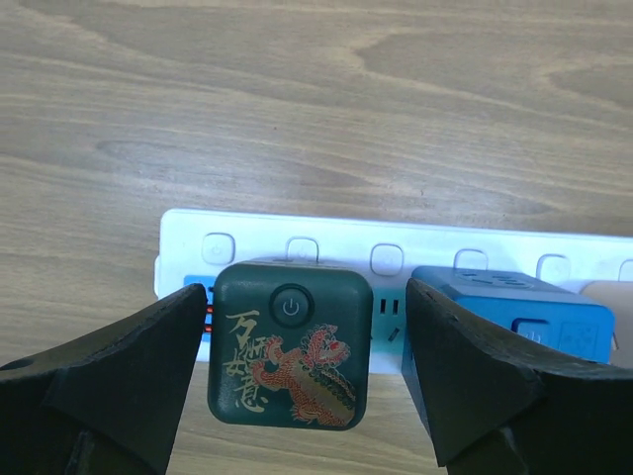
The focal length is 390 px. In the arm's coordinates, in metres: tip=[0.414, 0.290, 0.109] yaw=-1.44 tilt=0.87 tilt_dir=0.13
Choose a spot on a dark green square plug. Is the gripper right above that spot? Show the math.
Dark green square plug: at (289, 342)
Where the gripper would land: (304, 290)
Offset right in the image ≈ -0.005 m
Offset up in the image ≈ -0.017 m
Image right, in the arm's axes = (cos(yaw), sin(yaw)) = (cos(-1.44), sin(-1.44)) = (0.130, -0.991)
Image up, in the arm's axes = (-sin(yaw), cos(yaw)) = (0.991, 0.130)
Move = offset right · image right + offset up · image up = -0.005 · (0.130, -0.991) + (-0.017) · (0.991, 0.130) = (-0.017, 0.003) m
Target = tip + move = (0.414, 0.290) + (-0.017, 0.003) = (0.397, 0.293) m
Length of the move = √((-0.017)² + 0.003²) = 0.017 m
Lined up (within 0.02 m)? 0.017 < 0.02, so yes
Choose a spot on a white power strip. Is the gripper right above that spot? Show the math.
White power strip: at (446, 242)
Where the gripper would land: (304, 290)
Offset right in the image ≈ 0.069 m
Offset up in the image ≈ 0.016 m
Image right, in the arm's axes = (cos(yaw), sin(yaw)) = (cos(-1.44), sin(-1.44)) = (0.130, -0.991)
Image up, in the arm's axes = (-sin(yaw), cos(yaw)) = (0.991, 0.130)
Move = offset right · image right + offset up · image up = 0.069 · (0.130, -0.991) + 0.016 · (0.991, 0.130) = (0.025, -0.066) m
Target = tip + move = (0.414, 0.290) + (0.025, -0.066) = (0.439, 0.224) m
Length of the move = √(0.025² + (-0.066)²) = 0.071 m
Lined up (within 0.02 m)? 0.071 ≥ 0.02, so no
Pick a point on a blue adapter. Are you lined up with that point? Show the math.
Blue adapter: at (509, 308)
Where the gripper would land: (304, 290)
Offset right in the image ≈ 0.073 m
Offset up in the image ≈ -0.007 m
Image right, in the arm's axes = (cos(yaw), sin(yaw)) = (cos(-1.44), sin(-1.44)) = (0.130, -0.991)
Image up, in the arm's axes = (-sin(yaw), cos(yaw)) = (0.991, 0.130)
Move = offset right · image right + offset up · image up = 0.073 · (0.130, -0.991) + (-0.007) · (0.991, 0.130) = (0.003, -0.073) m
Target = tip + move = (0.414, 0.290) + (0.003, -0.073) = (0.417, 0.217) m
Length of the move = √(0.003² + (-0.073)²) = 0.073 m
Lined up (within 0.02 m)? 0.073 ≥ 0.02, so no
